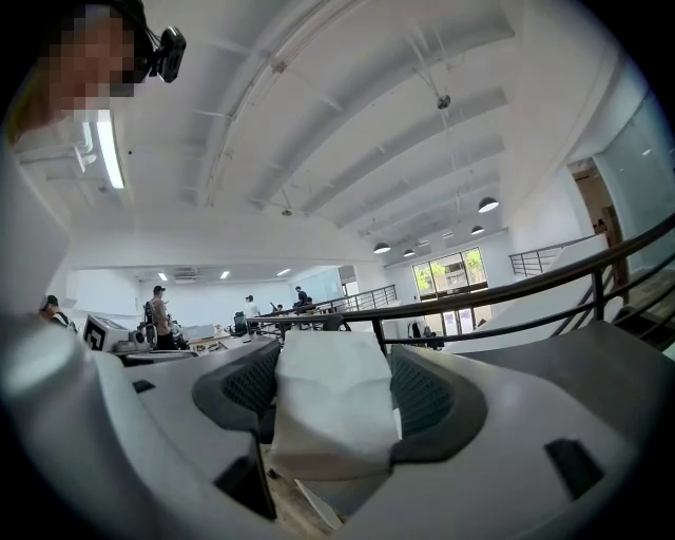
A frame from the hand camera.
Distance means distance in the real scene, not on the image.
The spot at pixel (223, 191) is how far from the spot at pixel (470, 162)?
20.5 feet
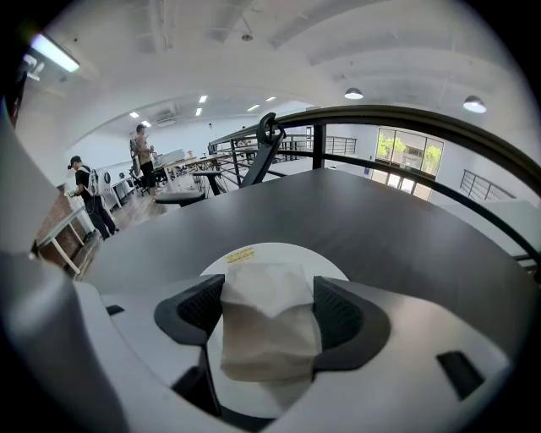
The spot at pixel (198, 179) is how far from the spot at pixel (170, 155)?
3.4 feet
